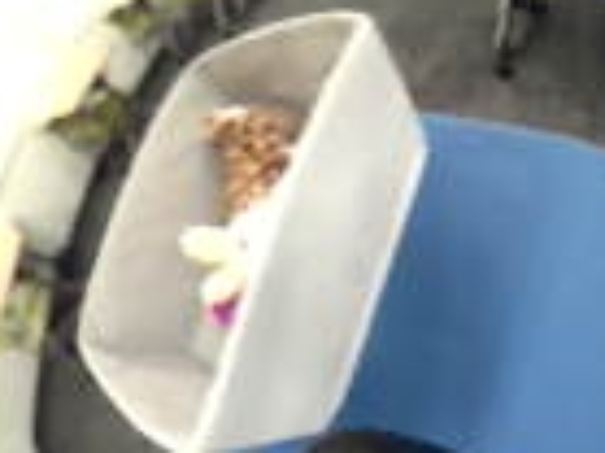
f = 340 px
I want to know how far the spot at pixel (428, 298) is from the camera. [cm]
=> 31.2cm
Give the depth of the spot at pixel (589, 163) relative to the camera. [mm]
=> 275mm
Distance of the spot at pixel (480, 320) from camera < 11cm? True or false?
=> false
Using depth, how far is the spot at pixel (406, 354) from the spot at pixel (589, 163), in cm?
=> 27.1cm
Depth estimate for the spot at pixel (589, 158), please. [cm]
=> 27.6cm
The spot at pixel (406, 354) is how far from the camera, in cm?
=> 30.1cm
